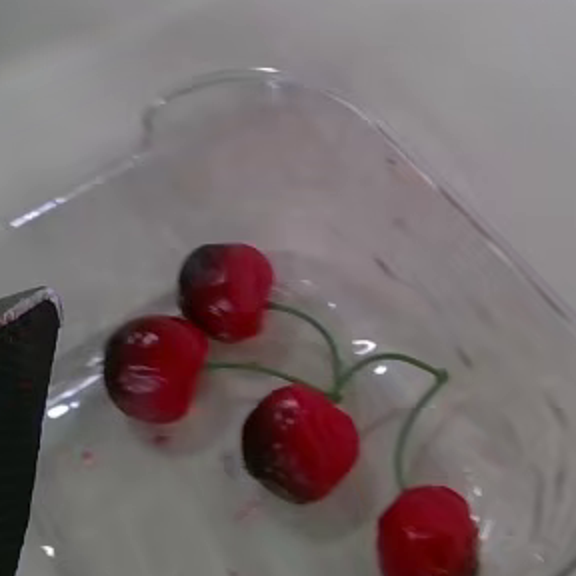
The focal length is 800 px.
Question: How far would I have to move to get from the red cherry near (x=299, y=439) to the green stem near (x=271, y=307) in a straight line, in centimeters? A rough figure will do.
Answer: around 5 centimeters

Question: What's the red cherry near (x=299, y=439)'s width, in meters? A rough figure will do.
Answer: around 0.03 meters

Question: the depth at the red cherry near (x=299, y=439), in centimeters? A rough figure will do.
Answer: around 21 centimeters

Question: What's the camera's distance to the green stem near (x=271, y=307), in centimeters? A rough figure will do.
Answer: around 25 centimeters

